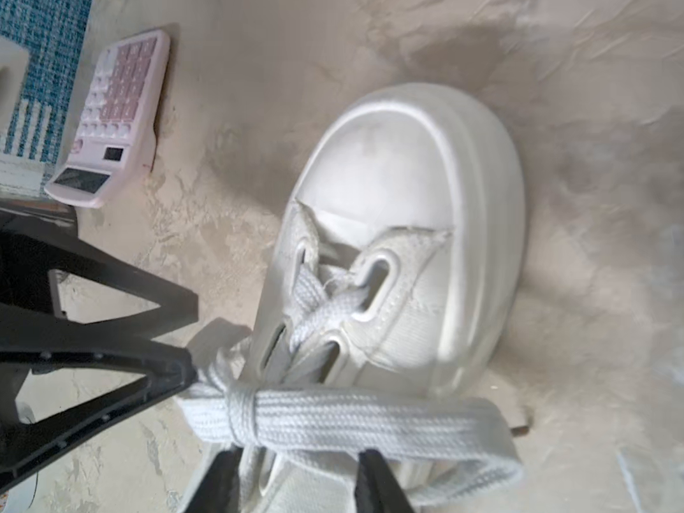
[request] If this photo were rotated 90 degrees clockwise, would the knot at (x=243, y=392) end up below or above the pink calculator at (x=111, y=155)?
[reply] below
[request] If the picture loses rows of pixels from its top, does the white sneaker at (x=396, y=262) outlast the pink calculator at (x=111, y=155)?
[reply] yes
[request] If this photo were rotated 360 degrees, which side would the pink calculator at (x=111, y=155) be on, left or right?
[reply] left
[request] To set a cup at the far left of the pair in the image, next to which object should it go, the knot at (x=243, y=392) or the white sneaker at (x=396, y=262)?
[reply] the knot
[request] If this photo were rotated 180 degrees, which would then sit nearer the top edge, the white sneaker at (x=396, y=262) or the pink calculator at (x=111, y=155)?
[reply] the white sneaker
